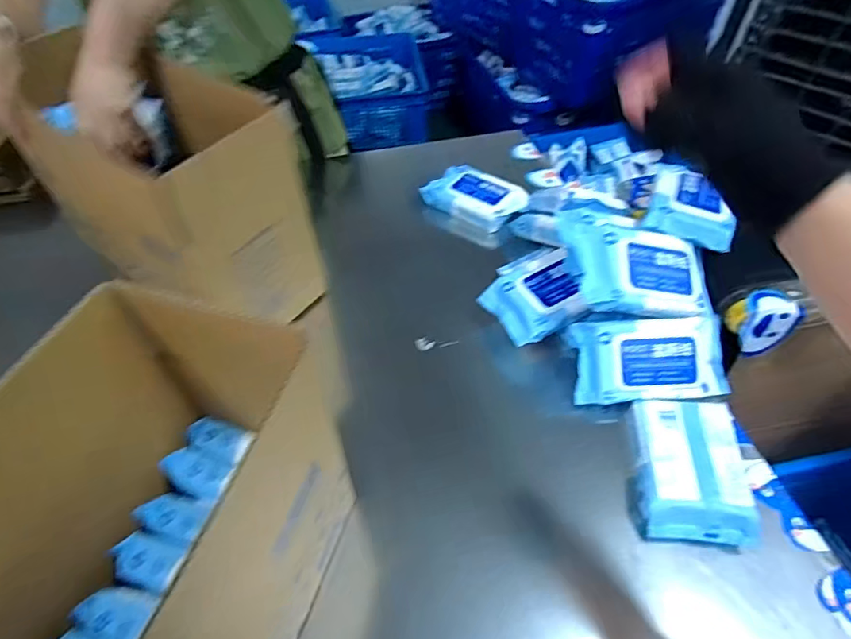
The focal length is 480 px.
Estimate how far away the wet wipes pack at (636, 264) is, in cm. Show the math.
Opposite edges: (570, 266), (704, 279)
Actual size: about 16.2 cm
Size in pixels = sqrt((704 - 570)^2 + (279 - 266)^2) = 135 px
Depth = focal length * actual size / size in pixels = 480 * 16.2 / 135 = 57.6 cm
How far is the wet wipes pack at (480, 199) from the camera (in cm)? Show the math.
Opposite edges: (419, 189), (528, 201)
Actual size: about 19.0 cm
Size in pixels = sqrt((528 - 419)^2 + (201 - 189)^2) = 110 px
Depth = focal length * actual size / size in pixels = 480 * 19.0 / 110 = 82.9 cm
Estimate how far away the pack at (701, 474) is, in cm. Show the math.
Opposite edges: (692, 400), (692, 542)
Actual size: about 15.4 cm
Size in pixels = 542 - 400 = 142 px
Depth = focal length * actual size / size in pixels = 480 * 15.4 / 142 = 52.1 cm
